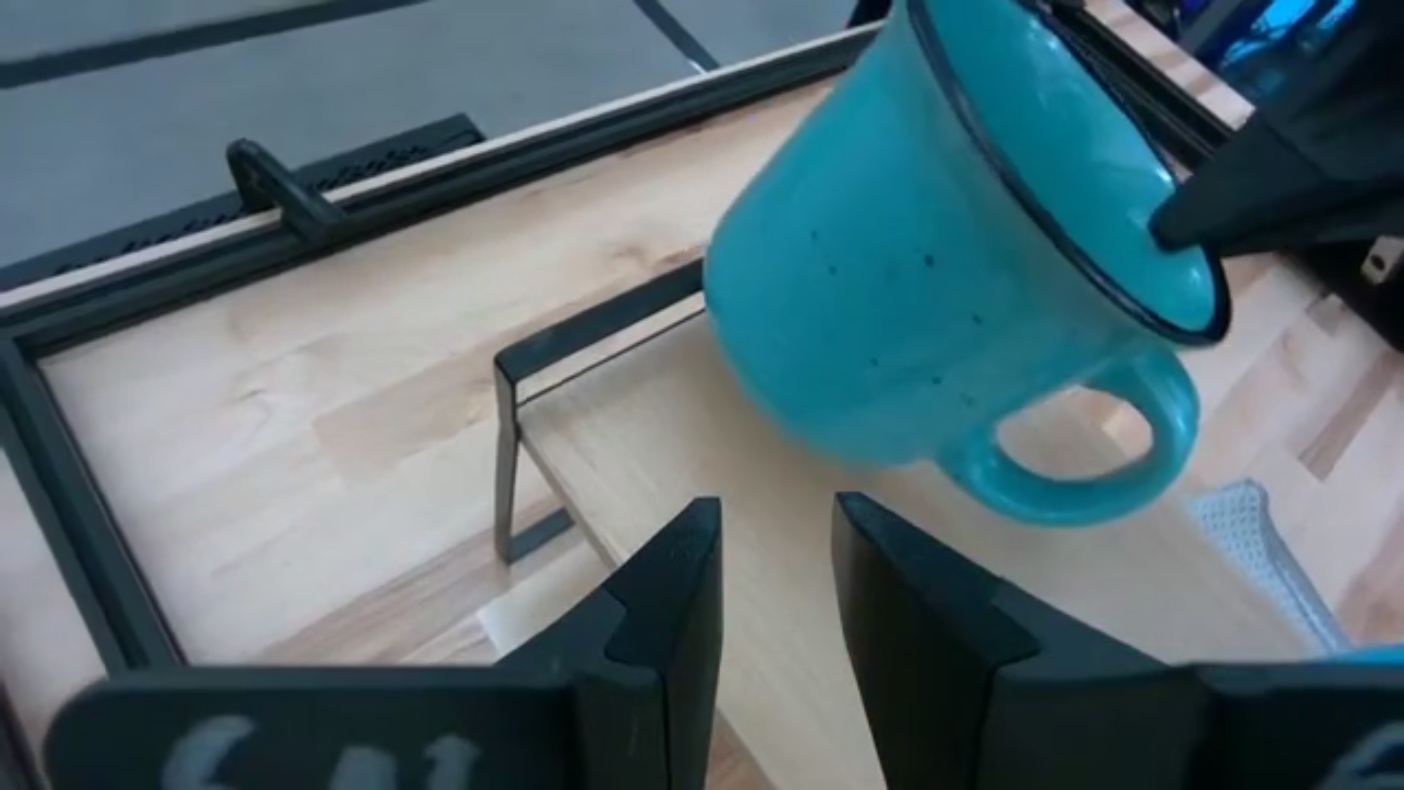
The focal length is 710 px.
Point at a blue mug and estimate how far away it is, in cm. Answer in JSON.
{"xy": [944, 281], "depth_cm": 15.0}
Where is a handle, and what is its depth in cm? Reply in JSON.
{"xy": [1040, 501], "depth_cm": 19.8}
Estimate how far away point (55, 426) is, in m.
0.32
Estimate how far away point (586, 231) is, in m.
0.47
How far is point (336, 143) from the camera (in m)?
1.52
